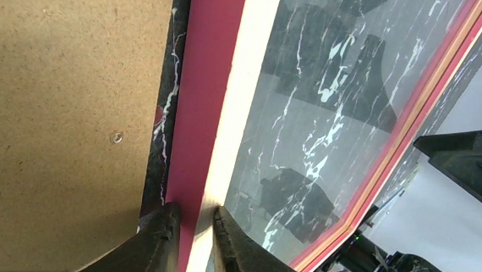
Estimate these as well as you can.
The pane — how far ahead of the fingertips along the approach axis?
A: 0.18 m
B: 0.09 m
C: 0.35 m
B
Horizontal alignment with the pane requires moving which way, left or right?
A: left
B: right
B
